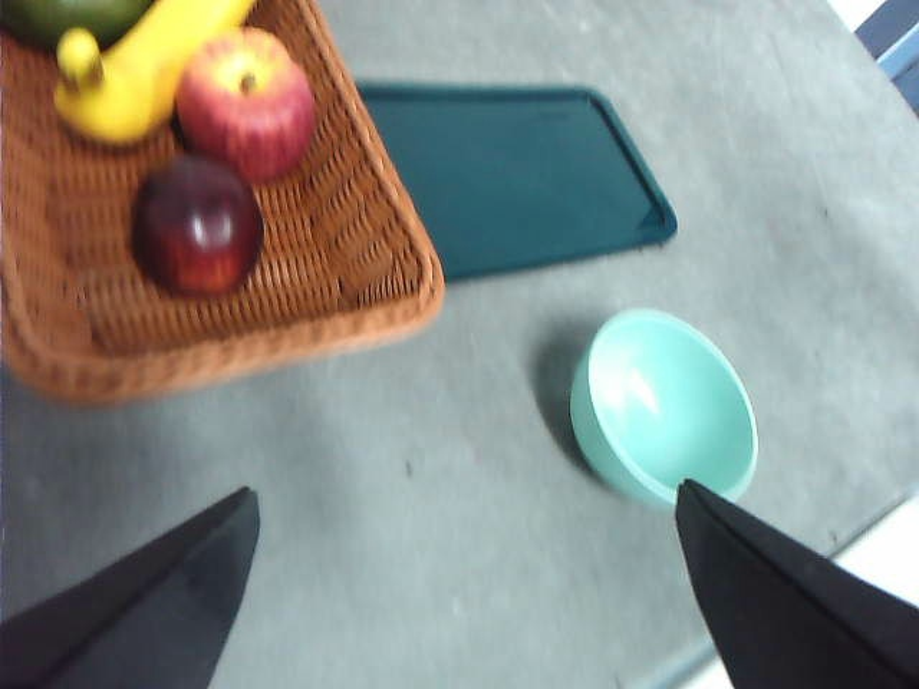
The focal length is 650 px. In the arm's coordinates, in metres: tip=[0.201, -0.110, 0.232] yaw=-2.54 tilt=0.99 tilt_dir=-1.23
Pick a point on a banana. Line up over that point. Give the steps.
Banana: pixel (112, 94)
Where the gripper would land: (293, 661)
Error right in the image: about -0.127 m
Error up in the image: about 0.218 m
Image right, in the arm's axes = (cos(yaw), sin(yaw)) = (cos(-2.54), sin(-2.54)) = (-0.824, -0.566)
Image up, in the arm's axes = (-sin(yaw), cos(yaw)) = (0.566, -0.824)
Move = error right * image right + error up * image up = -0.127 * (-0.824, -0.566) + 0.218 * (0.566, -0.824) = (0.228, -0.108) m
New position = tip + move = (0.201, -0.110) + (0.228, -0.108) = (0.429, -0.218) m
Length of the move = sqrt(0.228^2 + (-0.108)^2) = 0.252 m
Lined up before moving (within 0.02 m)? 0.252 >= 0.02, so no
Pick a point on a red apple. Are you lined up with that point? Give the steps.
Red apple: pixel (244, 96)
Where the gripper would land: (293, 661)
Error right in the image: about -0.073 m
Error up in the image: about 0.240 m
Image right, in the arm's axes = (cos(yaw), sin(yaw)) = (cos(-2.54), sin(-2.54)) = (-0.824, -0.566)
Image up, in the arm's axes = (-sin(yaw), cos(yaw)) = (0.566, -0.824)
Move = error right * image right + error up * image up = -0.073 * (-0.824, -0.566) + 0.240 * (0.566, -0.824) = (0.196, -0.156) m
New position = tip + move = (0.201, -0.110) + (0.196, -0.156) = (0.397, -0.266) m
Length of the move = sqrt(0.196^2 + (-0.156)^2) = 0.251 m
Lined up (within 0.02 m)? 0.251 >= 0.02, so no
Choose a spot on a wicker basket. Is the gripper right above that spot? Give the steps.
Wicker basket: pixel (349, 276)
Where the gripper would land: (293, 661)
Error right in the image: about -0.001 m
Error up in the image: about 0.196 m
Image right, in the arm's axes = (cos(yaw), sin(yaw)) = (cos(-2.54), sin(-2.54)) = (-0.824, -0.566)
Image up, in the arm's axes = (-sin(yaw), cos(yaw)) = (0.566, -0.824)
Move = error right * image right + error up * image up = -0.001 * (-0.824, -0.566) + 0.196 * (0.566, -0.824) = (0.112, -0.161) m
New position = tip + move = (0.201, -0.110) + (0.112, -0.161) = (0.313, -0.271) m
Length of the move = sqrt(0.112^2 + (-0.161)^2) = 0.196 m
Lined up (within 0.02 m)? 0.196 >= 0.02, so no
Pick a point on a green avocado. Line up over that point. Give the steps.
Green avocado: pixel (36, 22)
Where the gripper would land: (293, 661)
Error right in the image: about -0.181 m
Error up in the image: about 0.280 m
Image right, in the arm's axes = (cos(yaw), sin(yaw)) = (cos(-2.54), sin(-2.54)) = (-0.824, -0.566)
Image up, in the arm's axes = (-sin(yaw), cos(yaw)) = (0.566, -0.824)
Move = error right * image right + error up * image up = -0.181 * (-0.824, -0.566) + 0.280 * (0.566, -0.824) = (0.308, -0.128) m
New position = tip + move = (0.201, -0.110) + (0.308, -0.128) = (0.509, -0.238) m
Length of the move = sqrt(0.308^2 + (-0.128)^2) = 0.334 m
Lined up before moving (within 0.02 m)? 0.334 >= 0.02, so no
